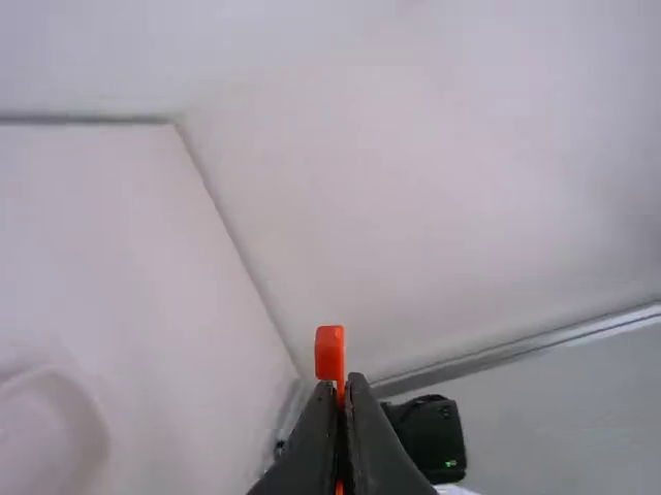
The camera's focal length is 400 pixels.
I'm wondering how far the surface at (165, 18) is from the surface at (434, 57). Answer in a sentence.
=> The vector from the surface at (434, 57) to the surface at (165, 18) has a length of 0.538 m.
farther from camera: the surface at (205, 418) than the surface at (434, 57)?
=> No
How much more depth does the surface at (387, 90) have than the surface at (166, 81)? Answer in a sentence.
=> From the viewpoint, the surface at (387, 90) is farther than the surface at (166, 81) by approximately 0.163 m.
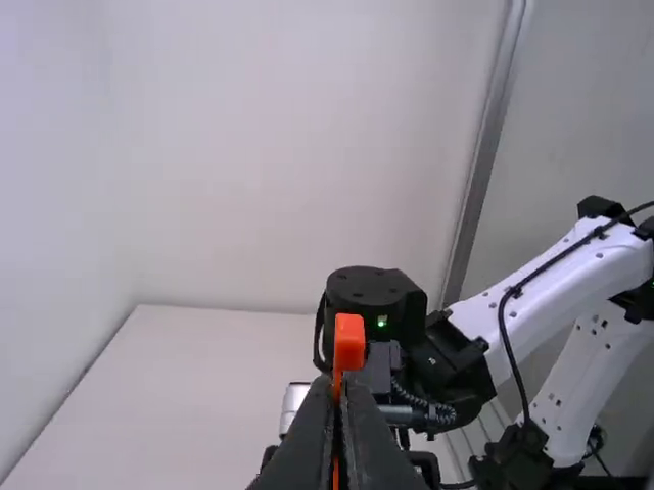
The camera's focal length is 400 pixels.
I'm wondering how far the surface at (190, 431) is from the surface at (427, 48). Answer in a sentence.
=> The vector from the surface at (427, 48) to the surface at (190, 431) has a length of 0.858 m.
farther from camera: the surface at (387, 446) than the surface at (427, 48)?
=> No
